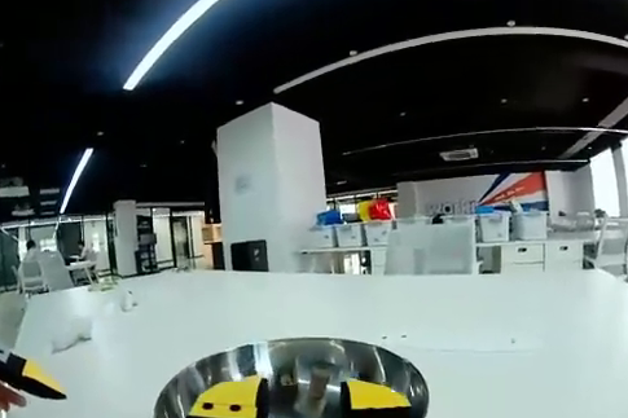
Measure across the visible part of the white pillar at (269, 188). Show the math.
Real size ~ 138.2 cm
Opposite edges: (219, 191), (323, 185)
Size in pixels = sqrt((323 - 219)**2 + (191 - 185)**2) = 104 px
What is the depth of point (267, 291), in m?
0.954
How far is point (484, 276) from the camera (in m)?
0.791
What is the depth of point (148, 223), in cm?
566.6
